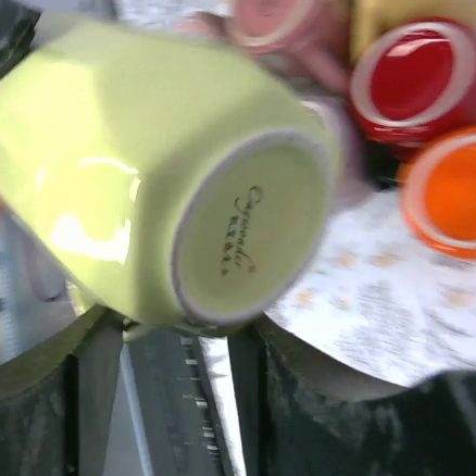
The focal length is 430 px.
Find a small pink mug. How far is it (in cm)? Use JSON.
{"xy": [297, 22], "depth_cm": 31.0}
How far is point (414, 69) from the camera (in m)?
0.282
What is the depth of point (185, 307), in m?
0.088
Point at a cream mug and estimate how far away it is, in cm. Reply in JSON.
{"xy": [171, 174], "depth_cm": 7.6}
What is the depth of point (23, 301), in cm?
75.0
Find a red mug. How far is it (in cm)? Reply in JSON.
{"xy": [427, 80], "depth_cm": 27.6}
